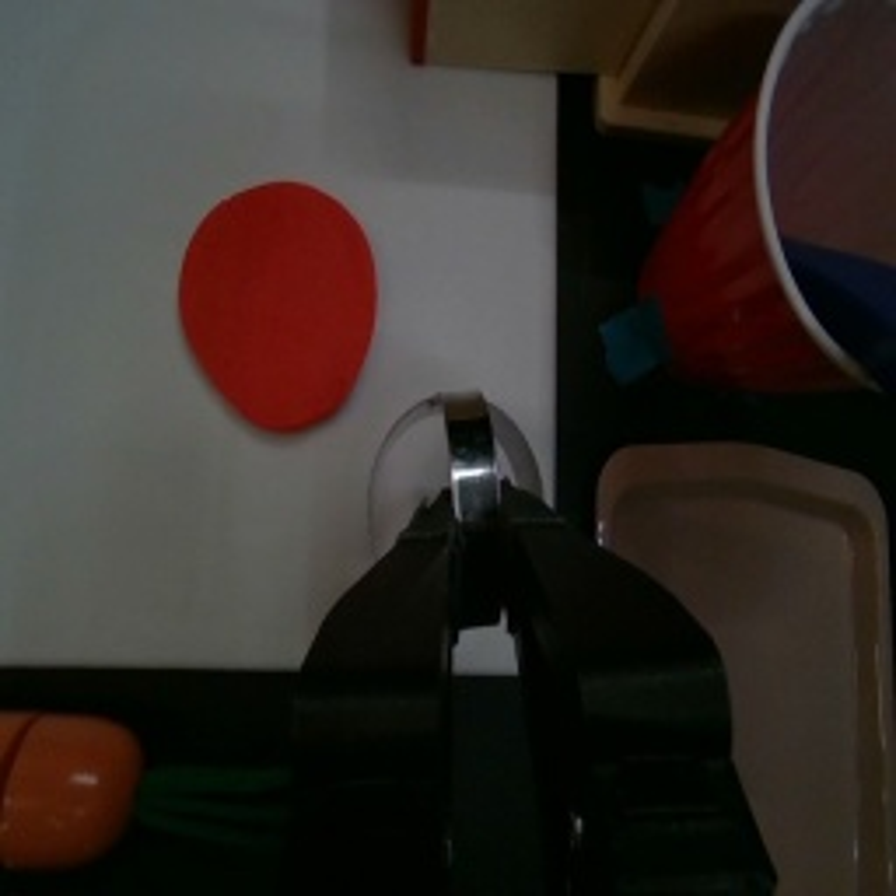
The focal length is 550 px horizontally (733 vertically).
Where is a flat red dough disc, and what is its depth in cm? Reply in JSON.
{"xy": [278, 306], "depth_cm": 21.8}
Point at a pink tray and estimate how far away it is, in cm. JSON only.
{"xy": [750, 579], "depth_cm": 24.0}
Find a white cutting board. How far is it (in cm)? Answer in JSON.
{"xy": [145, 526], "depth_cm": 21.3}
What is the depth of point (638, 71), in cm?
23.4
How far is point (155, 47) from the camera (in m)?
0.227
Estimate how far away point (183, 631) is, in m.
0.211
